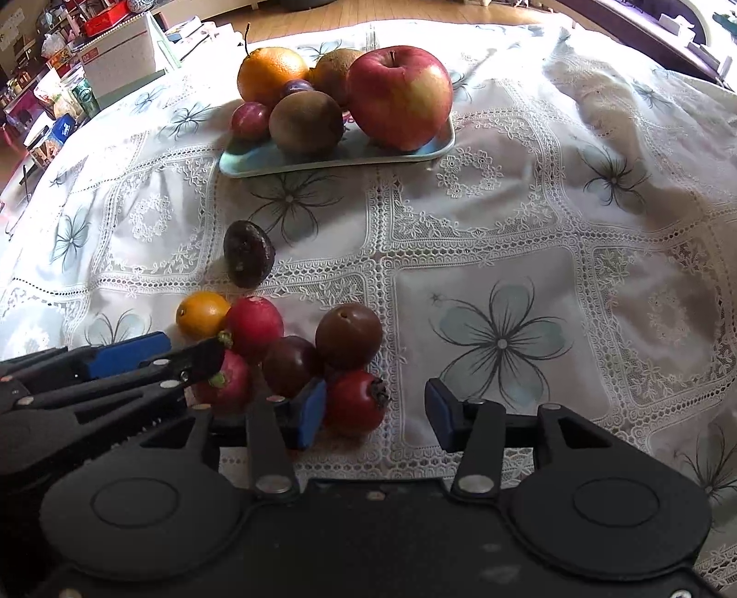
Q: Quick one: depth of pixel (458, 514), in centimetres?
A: 4.9
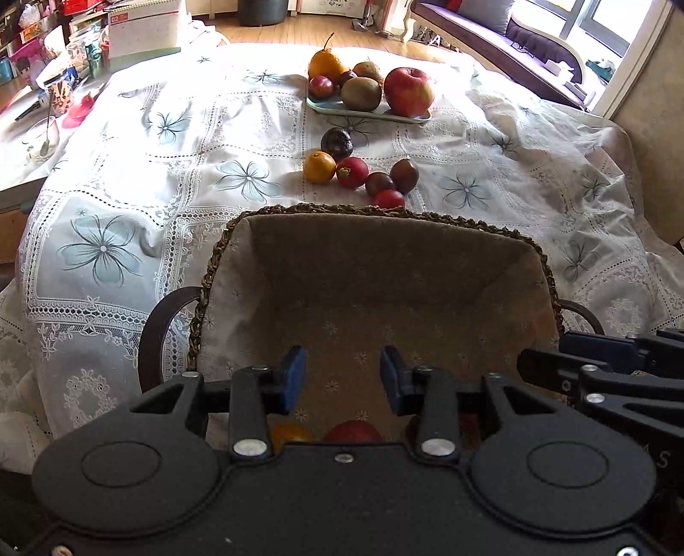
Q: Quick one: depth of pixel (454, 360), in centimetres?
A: 27.3
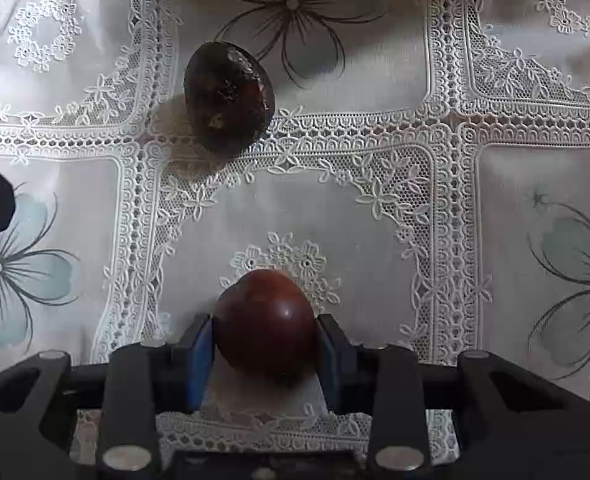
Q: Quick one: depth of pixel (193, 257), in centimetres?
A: 19.2
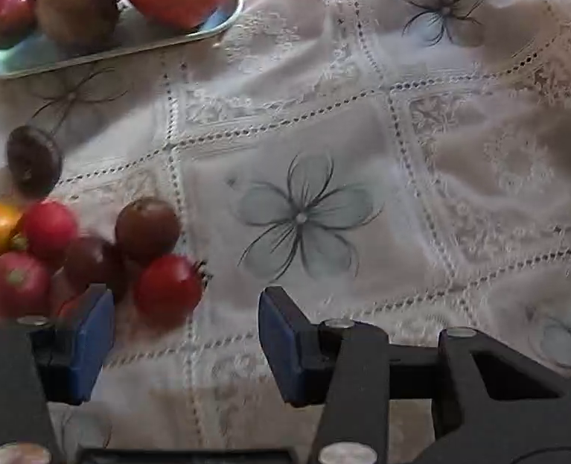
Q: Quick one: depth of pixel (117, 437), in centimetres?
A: 25.4
